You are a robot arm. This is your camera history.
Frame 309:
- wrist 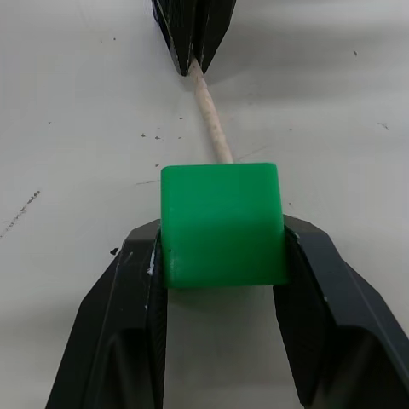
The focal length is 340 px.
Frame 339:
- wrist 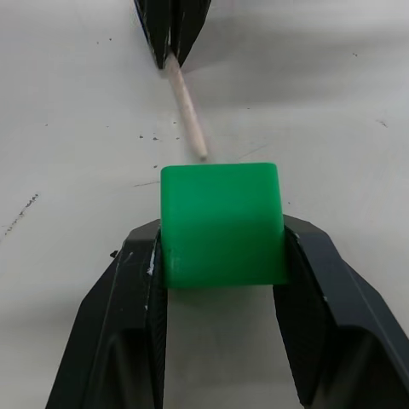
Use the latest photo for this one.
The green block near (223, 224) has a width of 29 millimetres.
